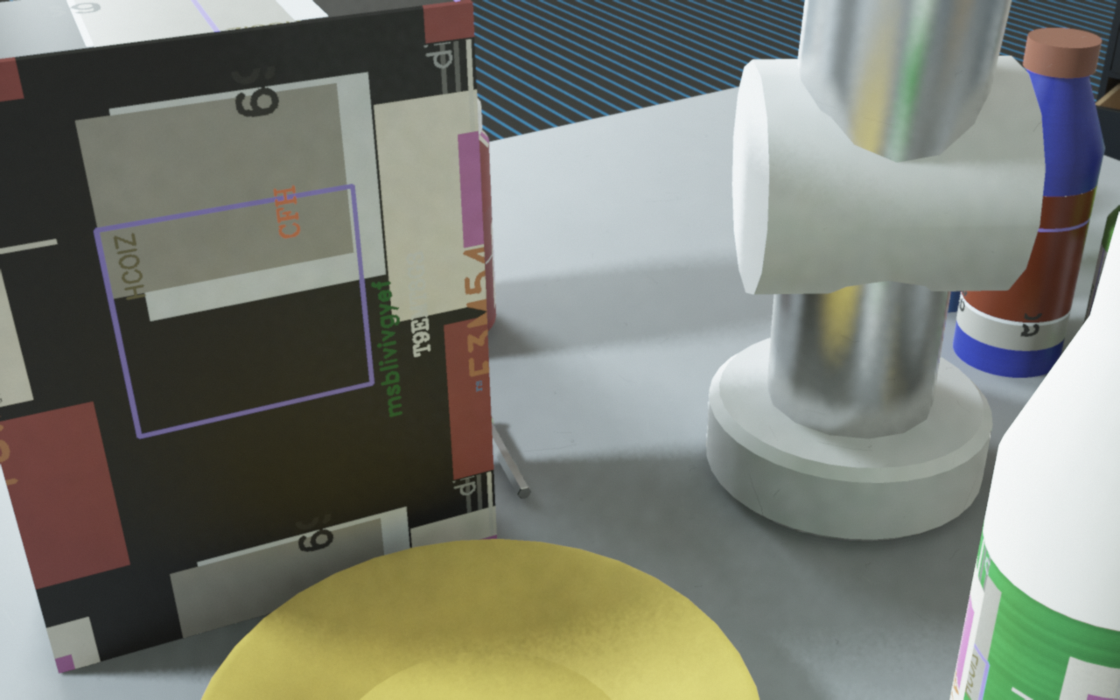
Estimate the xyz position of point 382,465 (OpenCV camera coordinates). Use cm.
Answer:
(-6.4, 4.1, 46.3)

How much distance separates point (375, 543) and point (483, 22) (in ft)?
12.45

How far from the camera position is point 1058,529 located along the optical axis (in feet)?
0.96

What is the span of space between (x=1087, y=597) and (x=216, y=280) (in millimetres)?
265

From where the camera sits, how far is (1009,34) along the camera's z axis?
3.92m

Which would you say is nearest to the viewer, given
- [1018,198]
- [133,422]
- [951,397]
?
[133,422]

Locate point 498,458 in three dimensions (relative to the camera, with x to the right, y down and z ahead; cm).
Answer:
(-2.6, 4.7, 55.3)

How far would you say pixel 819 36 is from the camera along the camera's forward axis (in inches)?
17.18

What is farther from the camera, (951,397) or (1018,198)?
(951,397)

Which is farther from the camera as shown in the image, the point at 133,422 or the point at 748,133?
the point at 748,133

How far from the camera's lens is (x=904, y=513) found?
1.628ft

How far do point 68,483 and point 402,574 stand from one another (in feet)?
0.39

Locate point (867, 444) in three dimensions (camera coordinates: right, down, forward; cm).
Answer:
(12.0, 3.7, 50.3)

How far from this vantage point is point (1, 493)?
540 millimetres

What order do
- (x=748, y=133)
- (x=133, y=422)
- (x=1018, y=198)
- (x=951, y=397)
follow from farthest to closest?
1. (x=951, y=397)
2. (x=748, y=133)
3. (x=1018, y=198)
4. (x=133, y=422)

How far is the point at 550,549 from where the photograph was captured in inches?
18.42

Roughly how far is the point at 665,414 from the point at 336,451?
0.607 feet

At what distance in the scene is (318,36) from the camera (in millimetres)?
382

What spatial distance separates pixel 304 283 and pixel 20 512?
0.12m

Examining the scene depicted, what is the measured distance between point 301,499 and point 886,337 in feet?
0.73

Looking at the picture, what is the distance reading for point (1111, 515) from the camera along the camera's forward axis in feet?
0.94

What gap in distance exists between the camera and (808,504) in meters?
0.50

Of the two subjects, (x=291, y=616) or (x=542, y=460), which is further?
(x=542, y=460)
